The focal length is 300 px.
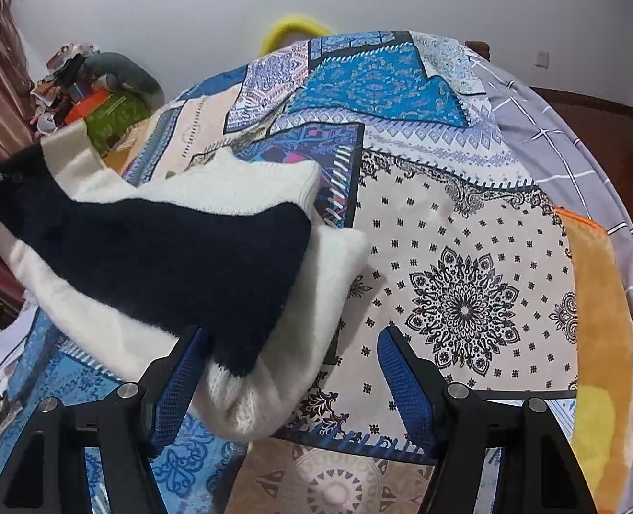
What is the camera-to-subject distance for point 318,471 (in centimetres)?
12.4

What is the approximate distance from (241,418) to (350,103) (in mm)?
399

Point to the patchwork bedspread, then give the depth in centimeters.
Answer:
[466,239], 24.0 centimeters

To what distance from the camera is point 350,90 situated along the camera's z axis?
0.422 m

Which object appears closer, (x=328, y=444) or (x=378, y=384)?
(x=328, y=444)

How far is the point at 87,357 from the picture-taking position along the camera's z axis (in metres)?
0.172

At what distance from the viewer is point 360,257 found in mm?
177

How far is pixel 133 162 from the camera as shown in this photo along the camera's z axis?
0.574 meters

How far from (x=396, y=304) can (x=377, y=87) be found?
385 millimetres

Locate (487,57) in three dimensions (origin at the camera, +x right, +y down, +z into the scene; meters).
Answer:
(0.484, -0.544, 0.573)

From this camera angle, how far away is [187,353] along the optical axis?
88 millimetres

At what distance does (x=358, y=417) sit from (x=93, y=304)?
16.1 cm

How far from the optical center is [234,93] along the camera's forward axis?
587 mm

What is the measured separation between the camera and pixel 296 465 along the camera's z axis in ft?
0.407

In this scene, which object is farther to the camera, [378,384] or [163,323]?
[378,384]

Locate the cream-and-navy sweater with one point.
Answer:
[185,248]

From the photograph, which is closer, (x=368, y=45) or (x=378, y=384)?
(x=378, y=384)

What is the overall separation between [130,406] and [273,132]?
0.352 m

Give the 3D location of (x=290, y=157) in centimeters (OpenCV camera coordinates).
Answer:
(-2.4, -9.8, 28.0)
